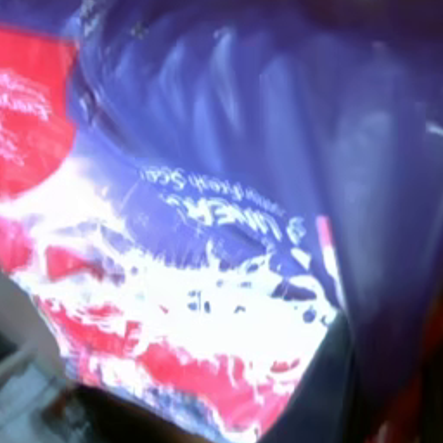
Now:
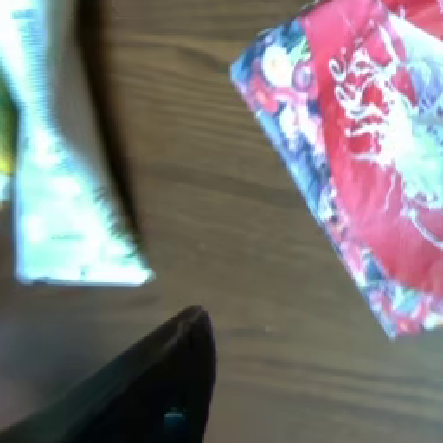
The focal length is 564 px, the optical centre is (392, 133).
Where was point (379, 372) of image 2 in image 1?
out of view
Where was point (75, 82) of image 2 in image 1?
out of view
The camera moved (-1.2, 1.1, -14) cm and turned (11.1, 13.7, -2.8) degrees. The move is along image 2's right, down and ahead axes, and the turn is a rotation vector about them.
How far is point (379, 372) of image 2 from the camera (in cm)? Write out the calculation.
In image 1: out of view, so can't triangulate
Estimated depth ≈ 29.5 cm
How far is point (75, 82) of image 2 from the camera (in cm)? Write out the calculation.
In image 1: out of view, so can't triangulate
Estimated depth ≈ 29.1 cm
